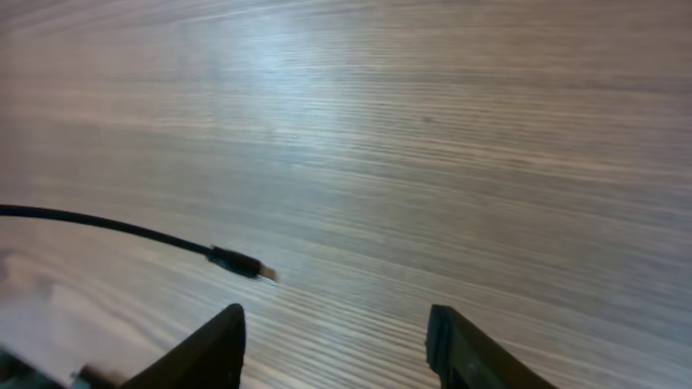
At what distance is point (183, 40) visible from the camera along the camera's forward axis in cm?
32.2

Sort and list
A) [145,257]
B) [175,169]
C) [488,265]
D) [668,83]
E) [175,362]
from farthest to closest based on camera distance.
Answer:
1. [145,257]
2. [175,169]
3. [488,265]
4. [668,83]
5. [175,362]

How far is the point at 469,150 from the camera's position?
23.3 cm

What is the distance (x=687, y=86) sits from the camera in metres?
0.182

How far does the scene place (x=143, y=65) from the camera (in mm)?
350

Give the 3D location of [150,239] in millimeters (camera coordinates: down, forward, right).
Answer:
(51, 391, -215)

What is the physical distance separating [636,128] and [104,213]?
0.509 meters

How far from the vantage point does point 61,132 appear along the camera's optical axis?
43.1 cm

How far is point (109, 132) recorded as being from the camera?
39.1 centimetres

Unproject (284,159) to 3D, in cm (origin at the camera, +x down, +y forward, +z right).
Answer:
(-2.9, 29.6, -4.8)

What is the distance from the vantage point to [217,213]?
1.115 ft

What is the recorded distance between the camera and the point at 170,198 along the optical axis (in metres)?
0.365

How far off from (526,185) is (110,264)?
46.7cm

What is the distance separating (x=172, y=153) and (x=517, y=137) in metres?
0.312

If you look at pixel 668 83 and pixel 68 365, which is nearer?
pixel 668 83

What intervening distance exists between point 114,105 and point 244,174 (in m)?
0.190

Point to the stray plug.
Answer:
[240,263]

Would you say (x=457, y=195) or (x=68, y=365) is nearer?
(x=457, y=195)
